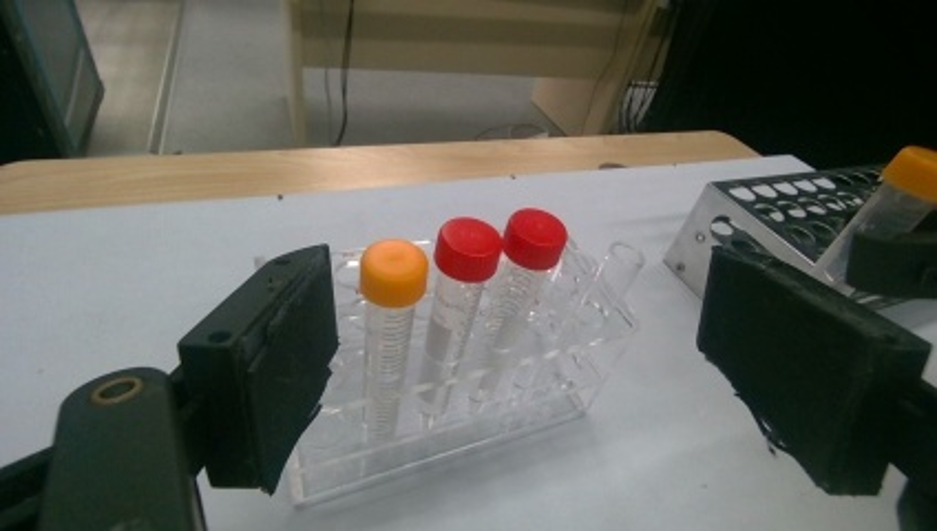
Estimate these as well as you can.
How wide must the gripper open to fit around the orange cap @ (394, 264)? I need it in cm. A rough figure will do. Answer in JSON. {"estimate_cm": 2}
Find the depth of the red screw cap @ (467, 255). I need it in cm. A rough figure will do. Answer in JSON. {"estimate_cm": 15}
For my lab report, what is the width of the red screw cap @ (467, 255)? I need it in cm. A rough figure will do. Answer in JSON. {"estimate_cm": 2}
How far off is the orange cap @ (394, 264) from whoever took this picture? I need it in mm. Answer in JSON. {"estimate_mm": 145}
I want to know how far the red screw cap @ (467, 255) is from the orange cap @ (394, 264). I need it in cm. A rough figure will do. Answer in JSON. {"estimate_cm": 2}
